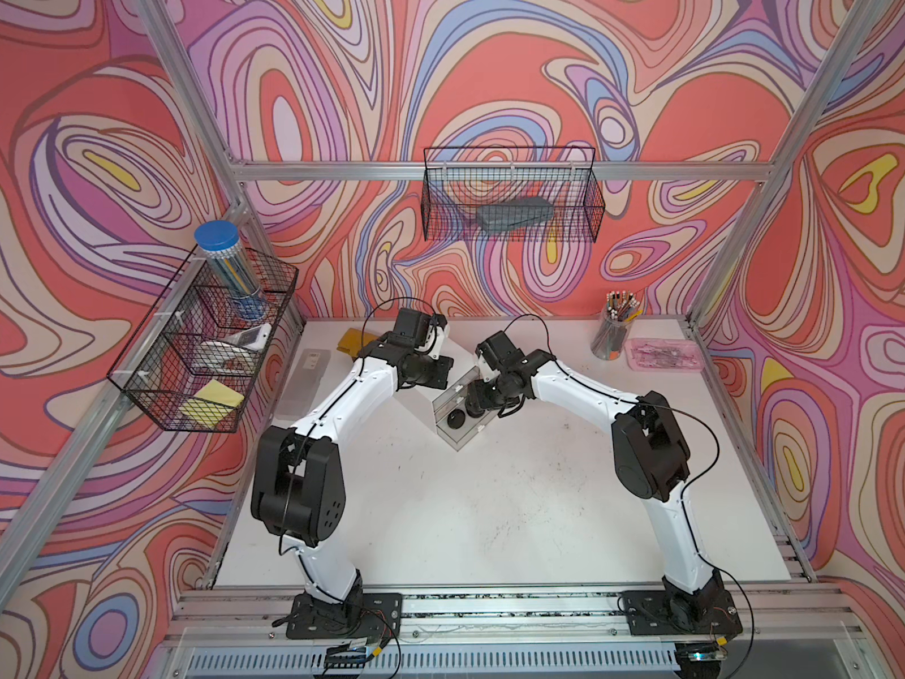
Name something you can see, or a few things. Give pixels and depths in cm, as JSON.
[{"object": "pink transparent pencil case", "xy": [643, 355], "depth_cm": 113.3}, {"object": "white item in left basket", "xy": [255, 338], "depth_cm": 74.2}, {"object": "yellow sticky notes", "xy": [214, 402], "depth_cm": 63.7}, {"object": "mesh pen holder cup", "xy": [610, 337], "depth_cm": 108.4}, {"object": "blue lid pencil jar", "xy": [220, 241], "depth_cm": 71.1}, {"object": "clear plastic box", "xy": [313, 362], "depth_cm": 109.0}]
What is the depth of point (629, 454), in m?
0.55
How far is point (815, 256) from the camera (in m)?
0.82
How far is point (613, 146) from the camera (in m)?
0.90
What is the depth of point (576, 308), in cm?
121.1
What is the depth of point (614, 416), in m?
0.58
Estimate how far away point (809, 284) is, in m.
0.83
